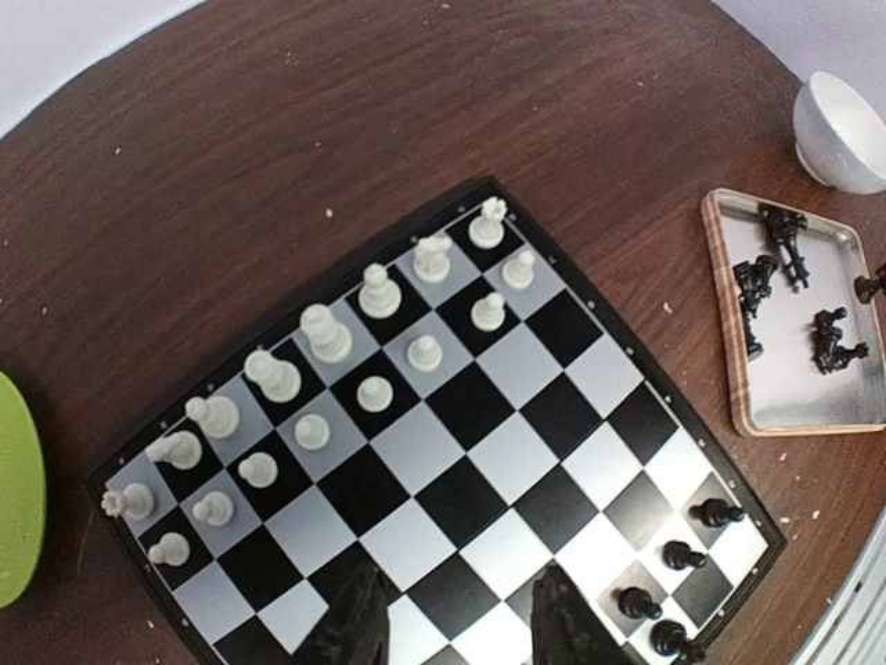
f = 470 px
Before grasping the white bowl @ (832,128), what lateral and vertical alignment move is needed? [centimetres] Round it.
Right: 29 cm, then up: 14 cm
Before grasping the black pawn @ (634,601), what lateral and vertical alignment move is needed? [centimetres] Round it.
Right: 8 cm, then down: 10 cm
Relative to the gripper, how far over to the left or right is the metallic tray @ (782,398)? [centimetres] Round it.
Right: 21 cm
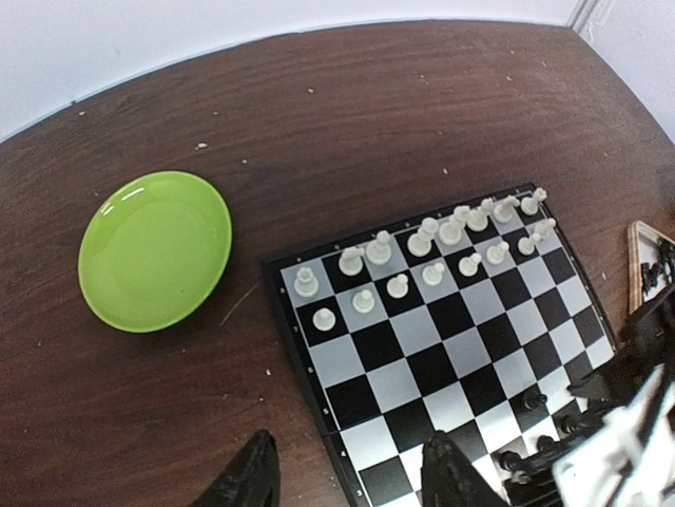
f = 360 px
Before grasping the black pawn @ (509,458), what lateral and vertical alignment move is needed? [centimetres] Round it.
Right: 12 cm, then down: 14 cm
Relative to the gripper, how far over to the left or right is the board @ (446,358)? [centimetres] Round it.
Right: 7 cm
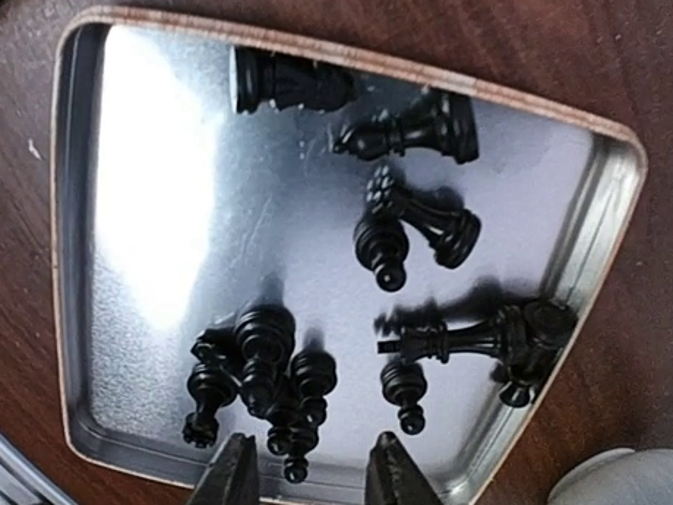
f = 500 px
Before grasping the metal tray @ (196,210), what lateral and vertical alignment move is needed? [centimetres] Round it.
Left: 3 cm, then up: 2 cm
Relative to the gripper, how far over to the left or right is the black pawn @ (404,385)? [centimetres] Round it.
Right: 3 cm
